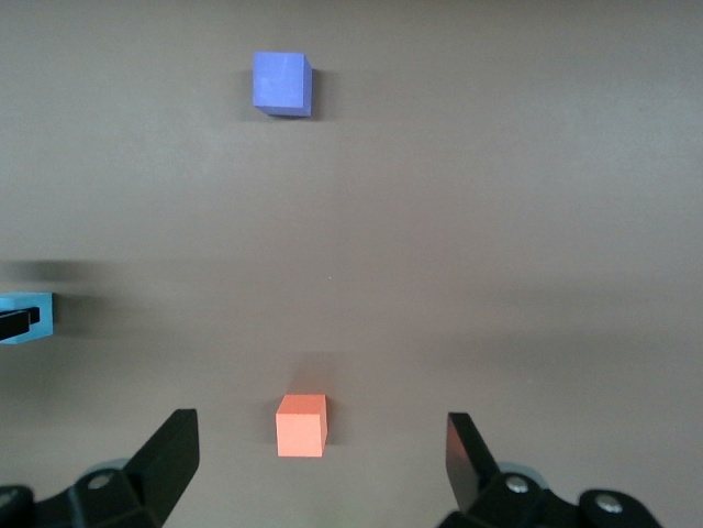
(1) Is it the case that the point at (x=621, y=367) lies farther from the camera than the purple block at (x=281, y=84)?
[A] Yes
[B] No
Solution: A
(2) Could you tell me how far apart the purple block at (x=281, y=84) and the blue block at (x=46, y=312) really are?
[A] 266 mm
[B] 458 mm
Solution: B
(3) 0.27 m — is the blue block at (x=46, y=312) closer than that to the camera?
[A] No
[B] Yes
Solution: A
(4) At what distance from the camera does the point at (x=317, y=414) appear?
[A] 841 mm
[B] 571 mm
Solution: B
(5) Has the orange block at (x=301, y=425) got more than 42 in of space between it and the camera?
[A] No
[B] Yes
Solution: A
